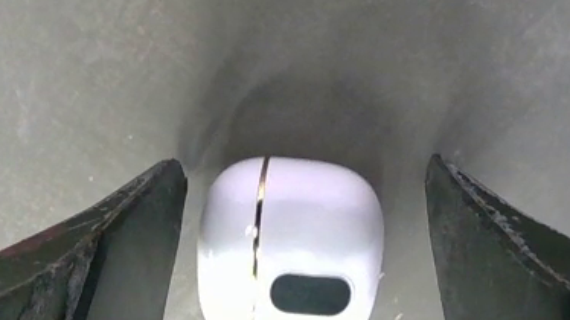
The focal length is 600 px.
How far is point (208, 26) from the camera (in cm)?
13.9
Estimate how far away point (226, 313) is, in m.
0.144
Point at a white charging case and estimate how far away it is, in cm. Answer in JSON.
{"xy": [291, 238], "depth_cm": 13.6}
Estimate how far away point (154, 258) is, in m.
0.121
